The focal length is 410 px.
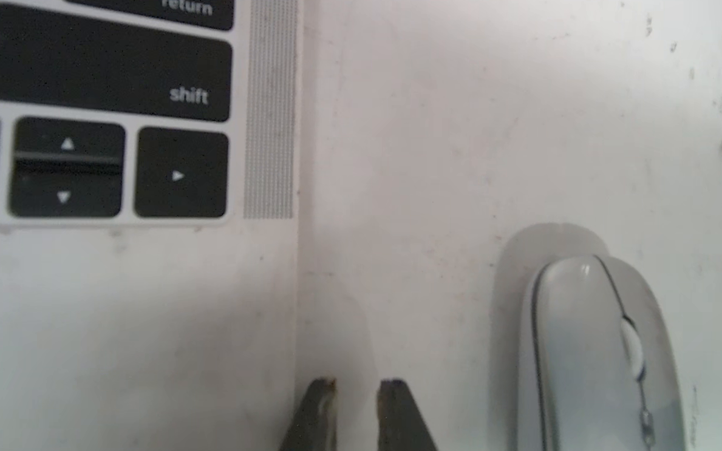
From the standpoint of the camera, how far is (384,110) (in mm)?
105

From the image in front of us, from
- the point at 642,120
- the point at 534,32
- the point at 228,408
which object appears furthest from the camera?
the point at 642,120

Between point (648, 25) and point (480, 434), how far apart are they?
155 mm

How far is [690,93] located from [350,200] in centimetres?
16.2

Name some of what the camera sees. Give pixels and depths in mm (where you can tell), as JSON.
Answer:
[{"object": "laptop", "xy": [268, 59], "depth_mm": 88}, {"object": "silver-grey mouse", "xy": [595, 400]}]

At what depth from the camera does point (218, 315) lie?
88 mm

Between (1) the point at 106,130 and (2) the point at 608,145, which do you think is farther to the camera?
(2) the point at 608,145

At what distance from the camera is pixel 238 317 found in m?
0.089

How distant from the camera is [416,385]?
0.365 ft

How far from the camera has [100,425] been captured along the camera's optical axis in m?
0.080

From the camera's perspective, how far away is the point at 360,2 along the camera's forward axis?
0.331 ft

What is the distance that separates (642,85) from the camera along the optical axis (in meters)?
0.154

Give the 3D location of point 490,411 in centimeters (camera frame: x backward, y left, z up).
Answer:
(-12.3, -3.6, -4.7)

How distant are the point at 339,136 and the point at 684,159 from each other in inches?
5.98

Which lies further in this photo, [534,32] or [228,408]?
[534,32]

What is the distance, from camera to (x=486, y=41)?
0.395ft

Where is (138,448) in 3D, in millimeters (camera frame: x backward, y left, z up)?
(-82, 42, -38)

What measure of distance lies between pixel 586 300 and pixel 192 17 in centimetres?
12.4
